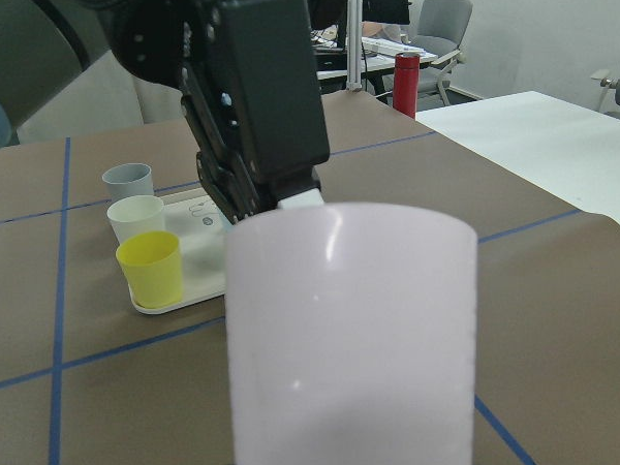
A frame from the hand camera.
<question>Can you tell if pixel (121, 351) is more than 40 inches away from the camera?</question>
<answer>No.</answer>
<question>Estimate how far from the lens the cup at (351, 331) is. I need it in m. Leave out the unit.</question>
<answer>0.142</answer>
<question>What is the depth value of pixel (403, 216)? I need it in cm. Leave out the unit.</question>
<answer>14.5</answer>
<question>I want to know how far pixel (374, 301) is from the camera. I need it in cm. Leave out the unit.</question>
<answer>14.3</answer>
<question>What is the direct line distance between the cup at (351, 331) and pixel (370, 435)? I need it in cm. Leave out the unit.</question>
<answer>3.1</answer>
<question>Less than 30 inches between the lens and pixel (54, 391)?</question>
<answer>Yes.</answer>
